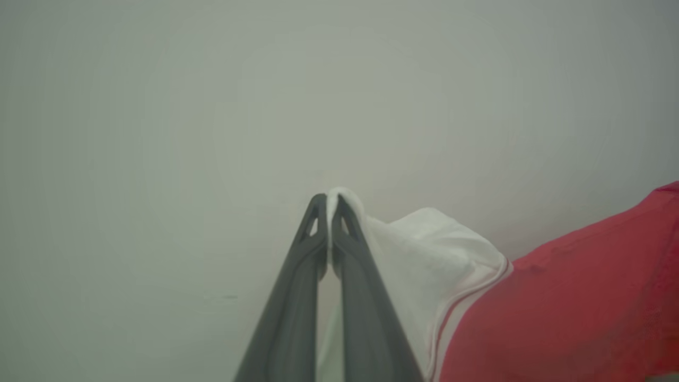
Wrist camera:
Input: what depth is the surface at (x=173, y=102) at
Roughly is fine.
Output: 27 cm
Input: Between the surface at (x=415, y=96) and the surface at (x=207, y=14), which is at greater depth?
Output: the surface at (x=415, y=96)
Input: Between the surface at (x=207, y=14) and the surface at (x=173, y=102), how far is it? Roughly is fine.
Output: 10 cm
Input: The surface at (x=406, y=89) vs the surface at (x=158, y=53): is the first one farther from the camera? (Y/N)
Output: Y
